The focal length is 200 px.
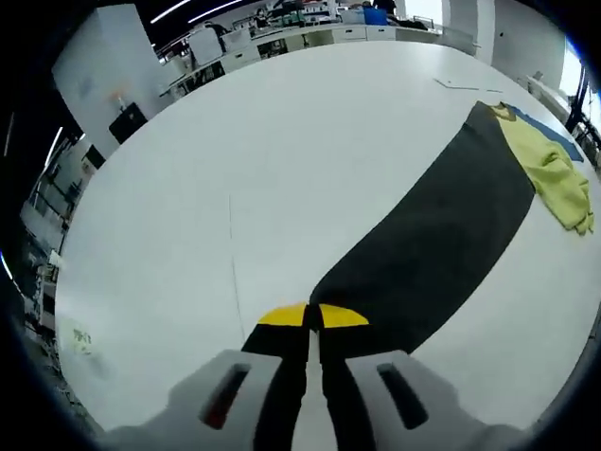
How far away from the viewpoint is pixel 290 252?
181mm

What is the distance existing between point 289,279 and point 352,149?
0.16m

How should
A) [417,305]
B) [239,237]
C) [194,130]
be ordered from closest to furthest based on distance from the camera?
1. [417,305]
2. [239,237]
3. [194,130]

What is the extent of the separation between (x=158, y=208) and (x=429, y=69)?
27.34 inches

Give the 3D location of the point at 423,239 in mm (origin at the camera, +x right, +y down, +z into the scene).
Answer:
(99, 12, 139)

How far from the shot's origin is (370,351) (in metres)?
0.06

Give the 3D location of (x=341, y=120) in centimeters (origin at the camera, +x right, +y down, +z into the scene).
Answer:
(5.5, -14.5, 24.6)

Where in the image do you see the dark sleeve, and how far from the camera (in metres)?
(428, 250), 0.134 metres

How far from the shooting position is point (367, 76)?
1.059ft

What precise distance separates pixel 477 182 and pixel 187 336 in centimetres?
34.6

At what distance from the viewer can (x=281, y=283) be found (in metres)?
0.17

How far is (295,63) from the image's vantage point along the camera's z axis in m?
0.46

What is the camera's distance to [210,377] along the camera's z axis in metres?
0.05

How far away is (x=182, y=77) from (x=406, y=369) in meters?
2.46

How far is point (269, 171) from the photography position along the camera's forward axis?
233mm

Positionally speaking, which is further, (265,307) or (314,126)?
(314,126)

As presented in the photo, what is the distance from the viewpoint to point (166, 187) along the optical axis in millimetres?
306

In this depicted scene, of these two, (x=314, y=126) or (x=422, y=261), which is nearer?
(x=422, y=261)
